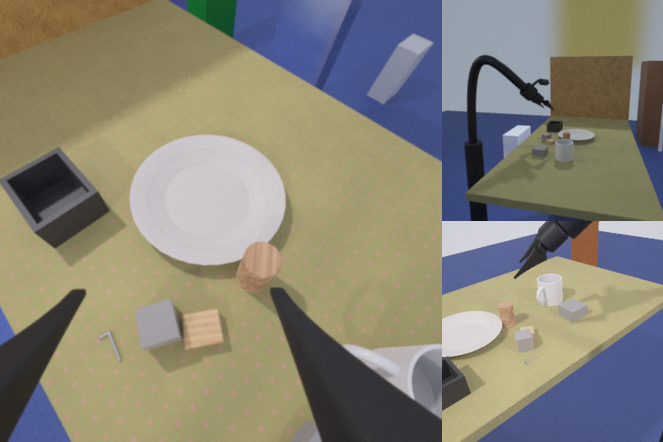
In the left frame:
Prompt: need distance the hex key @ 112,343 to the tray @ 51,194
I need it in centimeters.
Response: roughly 22.4 centimeters

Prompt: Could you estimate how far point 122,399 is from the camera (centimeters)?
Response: Close to 25.5 centimeters.

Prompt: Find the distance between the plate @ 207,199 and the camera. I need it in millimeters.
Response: I'd estimate 370 millimeters.

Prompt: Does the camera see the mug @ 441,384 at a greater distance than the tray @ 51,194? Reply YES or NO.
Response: NO

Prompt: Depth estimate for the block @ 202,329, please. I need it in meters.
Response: It's 0.277 meters away.

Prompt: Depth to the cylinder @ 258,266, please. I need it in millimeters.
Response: 266 millimeters or so.

